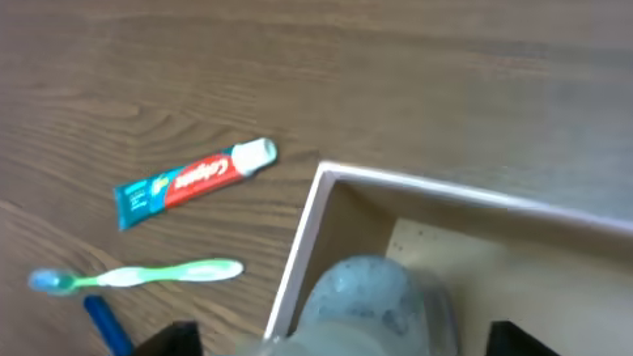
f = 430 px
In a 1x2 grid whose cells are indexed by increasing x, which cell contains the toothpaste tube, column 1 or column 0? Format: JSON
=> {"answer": "column 0"}
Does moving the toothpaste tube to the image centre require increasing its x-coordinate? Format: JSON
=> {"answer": "yes"}
